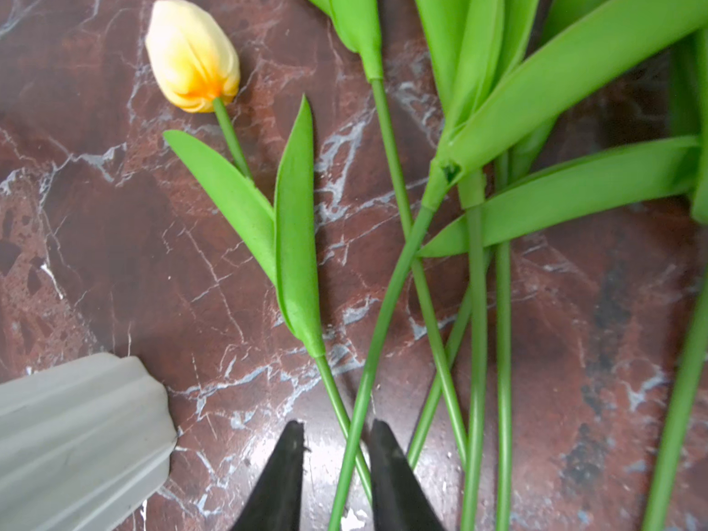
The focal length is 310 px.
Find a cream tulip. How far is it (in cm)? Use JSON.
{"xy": [193, 56], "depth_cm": 13.0}
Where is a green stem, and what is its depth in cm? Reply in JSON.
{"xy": [657, 503], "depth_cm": 10.8}
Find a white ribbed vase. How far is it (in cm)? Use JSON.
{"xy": [46, 451], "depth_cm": 12.0}
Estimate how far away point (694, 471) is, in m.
0.107
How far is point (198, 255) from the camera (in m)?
0.165
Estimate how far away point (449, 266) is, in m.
0.128
